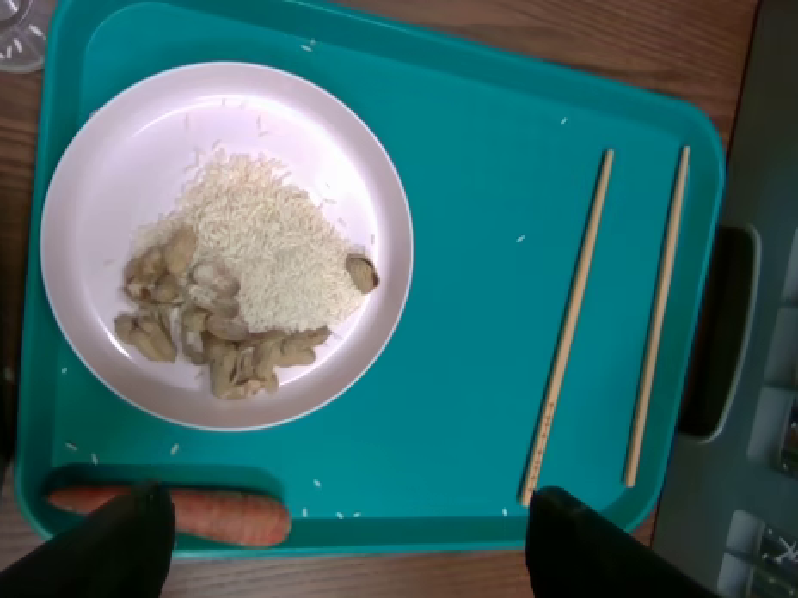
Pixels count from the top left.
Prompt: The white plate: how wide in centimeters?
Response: Roughly 18.6 centimeters.

